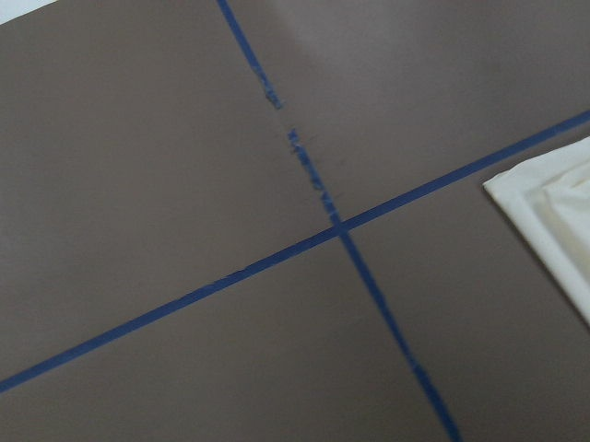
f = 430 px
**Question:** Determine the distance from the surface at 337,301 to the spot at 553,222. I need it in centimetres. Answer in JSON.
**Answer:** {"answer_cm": 20.9}

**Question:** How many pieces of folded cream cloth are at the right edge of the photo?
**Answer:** One

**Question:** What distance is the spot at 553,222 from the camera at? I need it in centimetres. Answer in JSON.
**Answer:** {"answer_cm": 38.8}

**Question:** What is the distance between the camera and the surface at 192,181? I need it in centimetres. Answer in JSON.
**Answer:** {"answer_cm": 43.3}

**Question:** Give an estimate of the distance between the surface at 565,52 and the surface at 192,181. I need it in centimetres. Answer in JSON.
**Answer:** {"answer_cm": 40.3}

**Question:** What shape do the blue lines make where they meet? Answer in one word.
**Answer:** Cross

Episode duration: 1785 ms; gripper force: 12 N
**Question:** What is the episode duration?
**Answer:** 1785 ms

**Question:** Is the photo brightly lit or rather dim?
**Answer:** Rather dim

